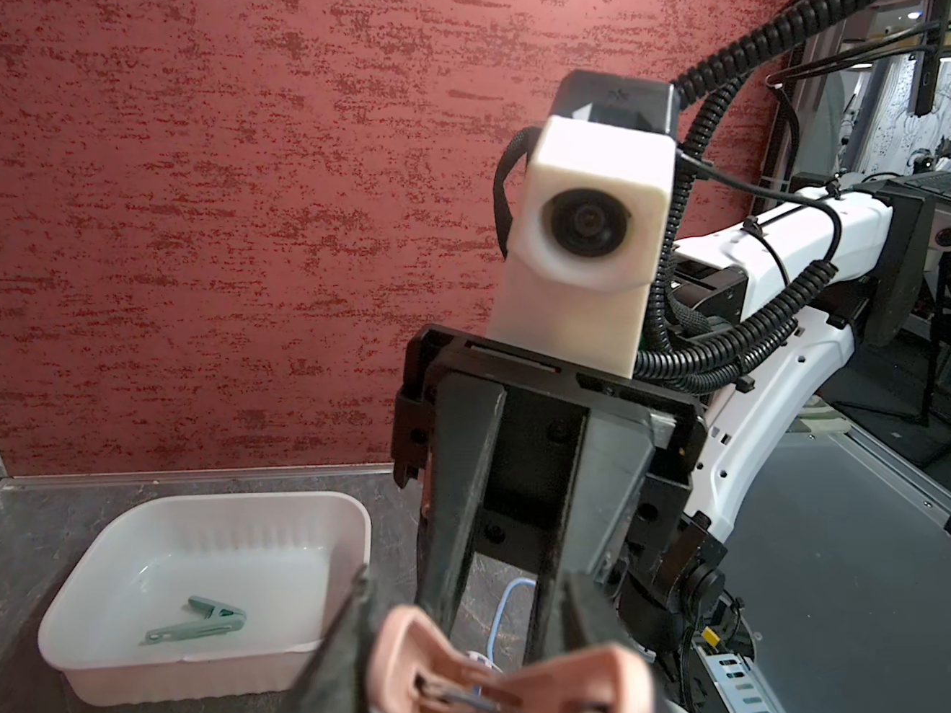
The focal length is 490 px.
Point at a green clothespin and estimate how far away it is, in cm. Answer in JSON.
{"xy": [225, 618], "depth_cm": 44.2}
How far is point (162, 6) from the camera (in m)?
0.488
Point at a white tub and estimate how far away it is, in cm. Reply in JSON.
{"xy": [263, 552], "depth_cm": 51.2}
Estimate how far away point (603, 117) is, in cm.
11.8
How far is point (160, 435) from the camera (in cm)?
66.6
